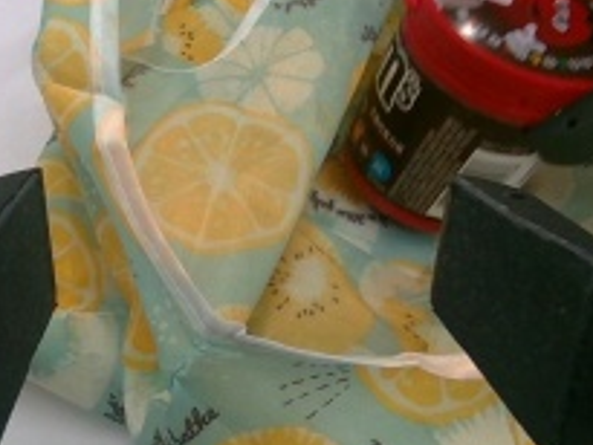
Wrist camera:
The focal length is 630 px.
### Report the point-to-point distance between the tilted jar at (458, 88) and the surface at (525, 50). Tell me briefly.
Best guess: 19 mm.

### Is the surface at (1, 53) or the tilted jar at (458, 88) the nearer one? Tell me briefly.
The tilted jar at (458, 88), it seems.

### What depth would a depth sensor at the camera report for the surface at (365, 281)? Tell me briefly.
Approximately 214 mm.

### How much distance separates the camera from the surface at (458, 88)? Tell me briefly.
Maybe 190 mm.

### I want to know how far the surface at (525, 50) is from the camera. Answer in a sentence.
Its depth is about 184 mm.

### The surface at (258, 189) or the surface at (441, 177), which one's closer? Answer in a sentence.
The surface at (258, 189) is closest.

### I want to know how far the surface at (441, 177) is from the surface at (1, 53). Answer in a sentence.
I get 182 mm.

